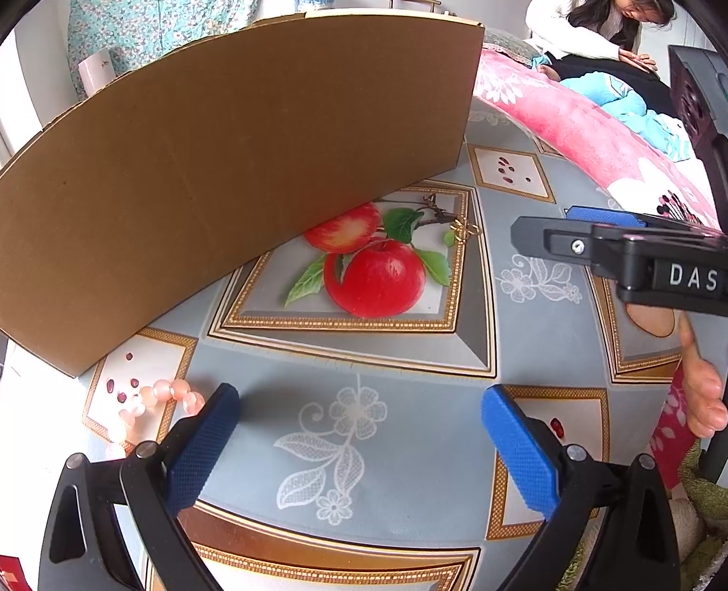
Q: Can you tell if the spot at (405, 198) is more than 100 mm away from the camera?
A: Yes.
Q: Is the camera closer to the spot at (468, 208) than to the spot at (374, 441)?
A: No.
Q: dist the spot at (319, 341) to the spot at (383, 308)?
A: 32 mm.
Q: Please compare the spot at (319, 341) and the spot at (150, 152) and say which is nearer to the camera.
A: The spot at (150, 152).
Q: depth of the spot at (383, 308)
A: 133 mm.
